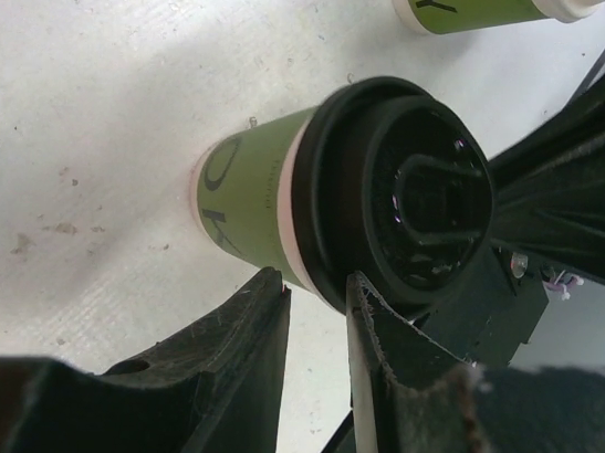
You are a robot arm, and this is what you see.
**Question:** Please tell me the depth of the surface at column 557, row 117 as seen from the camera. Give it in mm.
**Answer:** Looks like 193 mm.

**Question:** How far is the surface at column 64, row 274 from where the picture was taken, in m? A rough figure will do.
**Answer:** It's roughly 0.21 m from the lens.

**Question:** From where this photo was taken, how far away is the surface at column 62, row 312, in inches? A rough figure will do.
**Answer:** Around 8 in.

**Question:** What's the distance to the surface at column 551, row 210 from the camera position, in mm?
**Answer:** The surface at column 551, row 210 sits about 187 mm away.

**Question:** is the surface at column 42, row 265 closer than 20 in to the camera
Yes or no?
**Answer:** Yes.

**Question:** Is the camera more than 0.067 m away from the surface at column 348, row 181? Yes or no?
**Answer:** Yes.

